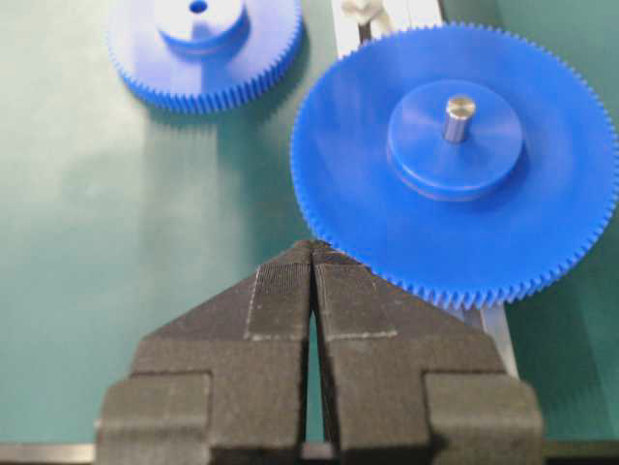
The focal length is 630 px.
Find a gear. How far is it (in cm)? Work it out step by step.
Pixel: (478, 220)
Edges: (323, 76), (592, 244)
Size in pixels = √((592 - 323)² + (244 - 76)²) = 317 px
Actual size ≈ 14.5 cm
Distance = focal length × actual size / size in pixels = 630 × 14.5 / 317 = 28.8 cm
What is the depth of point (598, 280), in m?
0.309
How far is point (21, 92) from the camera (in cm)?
38.6
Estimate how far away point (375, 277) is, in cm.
12.3
